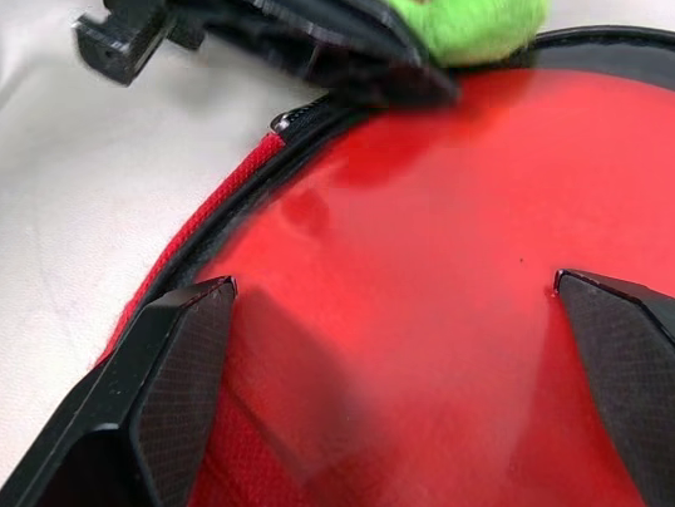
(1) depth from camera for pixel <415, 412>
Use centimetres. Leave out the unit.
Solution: 9.5
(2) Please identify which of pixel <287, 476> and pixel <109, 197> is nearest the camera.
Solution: pixel <287, 476>
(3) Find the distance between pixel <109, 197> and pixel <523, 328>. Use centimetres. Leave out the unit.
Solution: 11.9
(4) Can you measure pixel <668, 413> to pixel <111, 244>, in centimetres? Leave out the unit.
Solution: 13.2
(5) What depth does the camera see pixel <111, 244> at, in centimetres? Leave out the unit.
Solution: 13.8
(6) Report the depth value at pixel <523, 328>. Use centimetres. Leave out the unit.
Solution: 10.2
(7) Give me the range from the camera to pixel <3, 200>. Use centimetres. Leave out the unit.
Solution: 15.1
